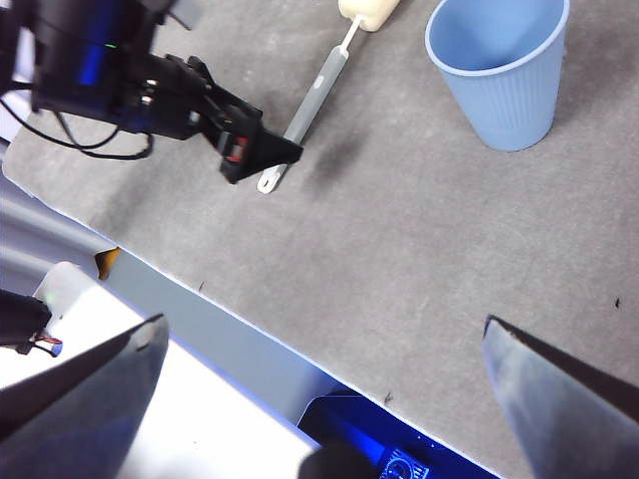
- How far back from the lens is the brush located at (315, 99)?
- 18.2 in.
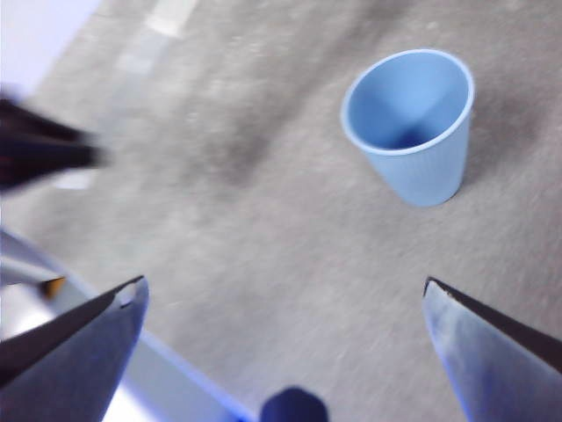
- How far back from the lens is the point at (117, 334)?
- 3.7 in.
